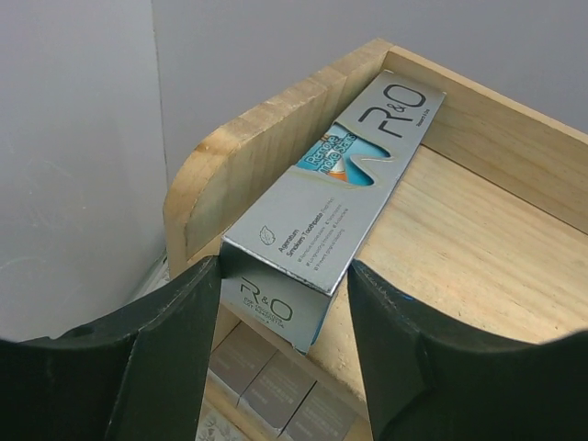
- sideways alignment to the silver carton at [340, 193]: Right: 1.0 in
